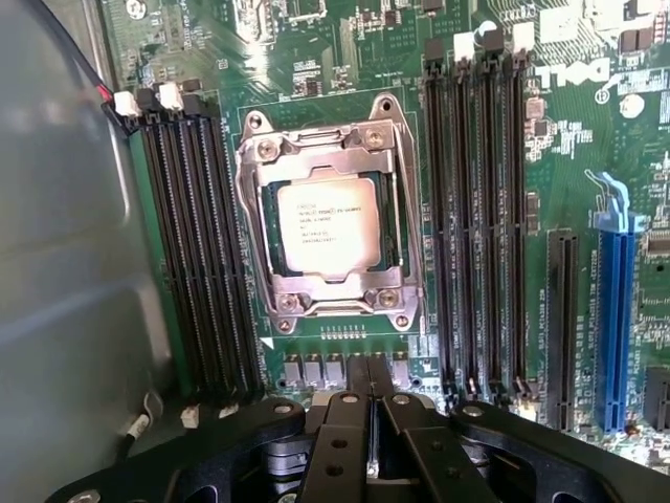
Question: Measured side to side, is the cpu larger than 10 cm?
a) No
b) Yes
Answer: a)

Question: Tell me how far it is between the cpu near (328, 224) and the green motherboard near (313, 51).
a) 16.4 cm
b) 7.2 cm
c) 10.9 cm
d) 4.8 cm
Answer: b)

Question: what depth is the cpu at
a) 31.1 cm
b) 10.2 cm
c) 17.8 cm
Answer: c)

